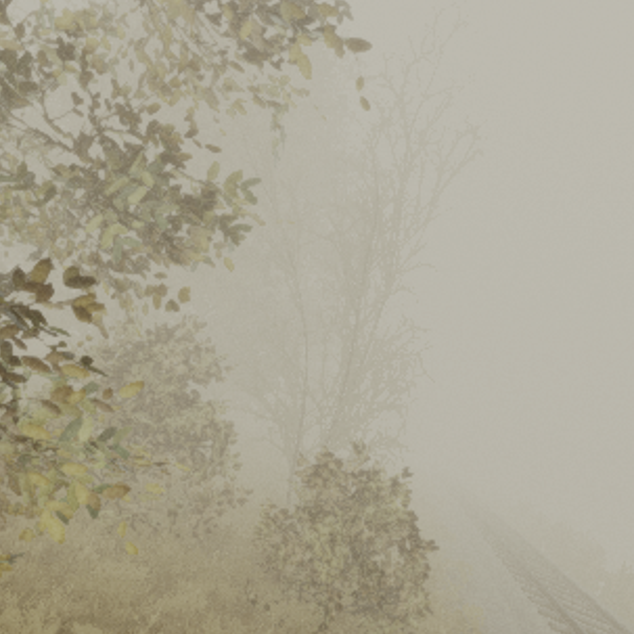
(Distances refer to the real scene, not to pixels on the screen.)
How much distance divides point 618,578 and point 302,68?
19805 millimetres

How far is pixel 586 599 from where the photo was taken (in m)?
15.2

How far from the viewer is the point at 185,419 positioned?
9695 mm

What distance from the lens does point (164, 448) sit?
1068cm

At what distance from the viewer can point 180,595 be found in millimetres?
7305

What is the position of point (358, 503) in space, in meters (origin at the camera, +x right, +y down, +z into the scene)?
(0.57, 2.50, 8.59)

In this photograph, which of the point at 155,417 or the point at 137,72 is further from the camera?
the point at 137,72

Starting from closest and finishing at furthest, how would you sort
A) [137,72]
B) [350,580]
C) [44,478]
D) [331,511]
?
[44,478] → [350,580] → [331,511] → [137,72]

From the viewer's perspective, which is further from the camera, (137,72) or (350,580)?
(137,72)

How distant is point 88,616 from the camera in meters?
6.28

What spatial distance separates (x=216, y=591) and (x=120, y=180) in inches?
184

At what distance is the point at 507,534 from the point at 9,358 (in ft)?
81.6

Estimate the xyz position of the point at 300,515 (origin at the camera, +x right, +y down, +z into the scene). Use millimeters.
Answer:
(-188, 2509, 8130)

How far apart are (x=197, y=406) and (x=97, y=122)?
5285 mm

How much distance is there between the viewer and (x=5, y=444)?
150 inches

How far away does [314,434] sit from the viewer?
32.4 metres

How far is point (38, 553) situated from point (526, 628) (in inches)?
315

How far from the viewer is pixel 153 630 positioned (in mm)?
7128

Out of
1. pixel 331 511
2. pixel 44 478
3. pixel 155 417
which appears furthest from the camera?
pixel 155 417

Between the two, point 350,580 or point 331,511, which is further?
point 331,511

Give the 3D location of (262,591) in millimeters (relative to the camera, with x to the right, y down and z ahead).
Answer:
(-689, 3575, 8358)

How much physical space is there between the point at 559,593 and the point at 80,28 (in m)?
15.7
